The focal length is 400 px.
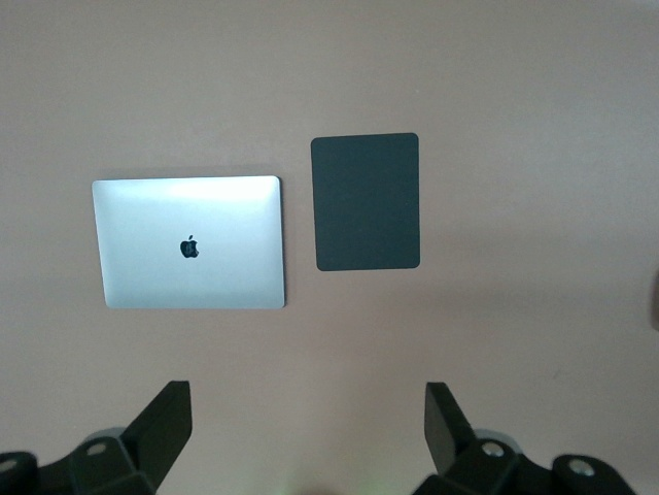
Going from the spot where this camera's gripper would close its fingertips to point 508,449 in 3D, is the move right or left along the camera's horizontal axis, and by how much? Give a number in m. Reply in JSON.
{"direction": "right", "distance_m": 0.057}

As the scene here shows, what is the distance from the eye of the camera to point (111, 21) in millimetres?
598

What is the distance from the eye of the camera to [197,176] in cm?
62.9

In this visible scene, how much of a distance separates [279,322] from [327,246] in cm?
15.0

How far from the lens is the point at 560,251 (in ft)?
2.039

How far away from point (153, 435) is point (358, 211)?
527 millimetres

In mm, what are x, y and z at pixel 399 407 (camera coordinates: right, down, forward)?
(113, 265, 677)

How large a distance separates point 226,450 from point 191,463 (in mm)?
72

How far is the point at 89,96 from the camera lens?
2.026ft

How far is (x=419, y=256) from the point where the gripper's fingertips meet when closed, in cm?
49.4

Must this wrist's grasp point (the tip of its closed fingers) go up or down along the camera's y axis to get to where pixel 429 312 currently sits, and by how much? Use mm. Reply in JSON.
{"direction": "down", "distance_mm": 37}

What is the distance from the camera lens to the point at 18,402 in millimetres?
710

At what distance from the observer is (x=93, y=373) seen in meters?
0.694

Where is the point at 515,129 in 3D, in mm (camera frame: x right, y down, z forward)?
(274, -184, 595)

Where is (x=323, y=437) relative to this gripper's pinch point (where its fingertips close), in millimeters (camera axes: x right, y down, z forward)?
(-5, 261, 528)

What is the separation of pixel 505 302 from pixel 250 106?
504 mm

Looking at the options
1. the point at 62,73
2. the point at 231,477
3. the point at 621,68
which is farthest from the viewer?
the point at 231,477

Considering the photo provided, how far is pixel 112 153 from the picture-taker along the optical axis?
630mm

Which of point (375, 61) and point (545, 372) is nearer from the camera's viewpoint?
point (375, 61)

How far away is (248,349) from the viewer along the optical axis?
26.49 inches

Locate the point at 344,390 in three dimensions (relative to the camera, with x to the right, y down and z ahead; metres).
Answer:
(0.020, 0.234, 0.676)

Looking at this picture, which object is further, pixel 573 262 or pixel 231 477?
pixel 231 477

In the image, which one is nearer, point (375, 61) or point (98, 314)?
point (375, 61)

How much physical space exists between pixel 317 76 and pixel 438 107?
18.6cm

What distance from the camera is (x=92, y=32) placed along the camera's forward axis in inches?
23.72

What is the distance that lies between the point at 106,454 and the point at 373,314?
22.30 inches

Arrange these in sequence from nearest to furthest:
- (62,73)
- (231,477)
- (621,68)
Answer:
(621,68) < (62,73) < (231,477)
